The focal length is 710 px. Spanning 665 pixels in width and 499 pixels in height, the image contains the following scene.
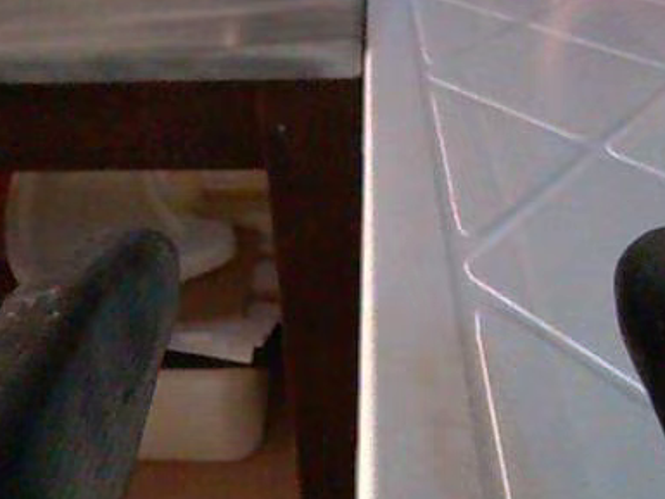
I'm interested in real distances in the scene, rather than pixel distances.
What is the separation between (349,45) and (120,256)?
32.4 centimetres

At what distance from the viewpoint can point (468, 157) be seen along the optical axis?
0.275 m

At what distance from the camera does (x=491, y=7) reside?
442 mm

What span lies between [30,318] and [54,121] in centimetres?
38.2

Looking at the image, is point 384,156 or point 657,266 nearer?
point 657,266

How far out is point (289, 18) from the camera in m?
0.426

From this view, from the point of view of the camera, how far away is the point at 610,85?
331 mm

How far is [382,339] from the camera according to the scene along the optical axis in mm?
193

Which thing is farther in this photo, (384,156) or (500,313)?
(384,156)

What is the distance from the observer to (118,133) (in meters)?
0.431

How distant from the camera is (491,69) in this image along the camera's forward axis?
1.161 ft

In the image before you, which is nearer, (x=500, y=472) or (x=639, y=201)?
(x=500, y=472)

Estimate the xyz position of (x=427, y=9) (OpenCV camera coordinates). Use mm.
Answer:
(61, -154, 442)

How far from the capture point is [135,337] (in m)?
0.087

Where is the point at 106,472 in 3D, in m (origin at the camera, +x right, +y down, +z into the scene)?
(-0.025, 0.025, 0.079)

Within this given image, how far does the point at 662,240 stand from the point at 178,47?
1.128ft

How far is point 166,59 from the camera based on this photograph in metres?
0.386

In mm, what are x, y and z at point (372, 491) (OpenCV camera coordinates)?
(9, 53, 155)

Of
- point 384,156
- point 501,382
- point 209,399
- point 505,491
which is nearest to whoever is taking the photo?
point 505,491

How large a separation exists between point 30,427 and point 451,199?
20.3 cm

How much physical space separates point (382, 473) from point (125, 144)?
33.4 centimetres

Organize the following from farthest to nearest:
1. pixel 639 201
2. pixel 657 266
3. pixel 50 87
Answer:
pixel 50 87, pixel 639 201, pixel 657 266

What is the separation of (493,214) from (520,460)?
104 mm
